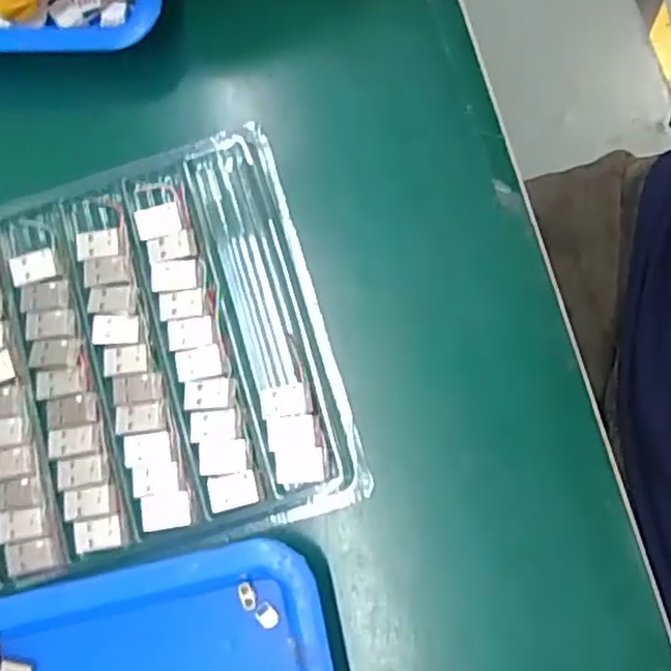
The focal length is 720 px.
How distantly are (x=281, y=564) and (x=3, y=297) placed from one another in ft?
0.530

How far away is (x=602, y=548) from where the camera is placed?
275 millimetres

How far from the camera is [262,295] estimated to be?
300 millimetres

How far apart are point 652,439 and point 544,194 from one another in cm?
19.2

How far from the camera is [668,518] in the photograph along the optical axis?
15.18 inches

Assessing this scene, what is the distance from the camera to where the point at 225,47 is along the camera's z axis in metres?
0.336

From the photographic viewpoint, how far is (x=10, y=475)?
295 mm

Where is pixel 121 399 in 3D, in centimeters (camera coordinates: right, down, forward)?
(-8.5, 2.5, 29.6)

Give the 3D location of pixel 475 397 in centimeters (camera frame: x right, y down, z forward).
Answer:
(5.7, 2.4, 29.1)

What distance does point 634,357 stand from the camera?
396 millimetres

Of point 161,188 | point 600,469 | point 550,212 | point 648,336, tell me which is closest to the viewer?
point 600,469

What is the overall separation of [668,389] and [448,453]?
6.27 inches

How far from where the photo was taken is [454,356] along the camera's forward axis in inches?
11.57

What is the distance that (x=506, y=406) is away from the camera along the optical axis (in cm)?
28.9

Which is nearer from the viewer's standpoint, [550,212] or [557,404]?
[557,404]

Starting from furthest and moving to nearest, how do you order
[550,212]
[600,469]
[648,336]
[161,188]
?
[550,212] → [648,336] → [161,188] → [600,469]

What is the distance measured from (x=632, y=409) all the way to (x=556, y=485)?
0.460 ft

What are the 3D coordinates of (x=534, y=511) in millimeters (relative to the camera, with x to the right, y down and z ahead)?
(79, 68, 283)

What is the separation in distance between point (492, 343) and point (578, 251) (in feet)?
0.670

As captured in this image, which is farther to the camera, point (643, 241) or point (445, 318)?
point (643, 241)

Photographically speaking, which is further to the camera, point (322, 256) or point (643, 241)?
point (643, 241)

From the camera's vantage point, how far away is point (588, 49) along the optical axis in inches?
41.73

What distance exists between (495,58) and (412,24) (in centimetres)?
79.9
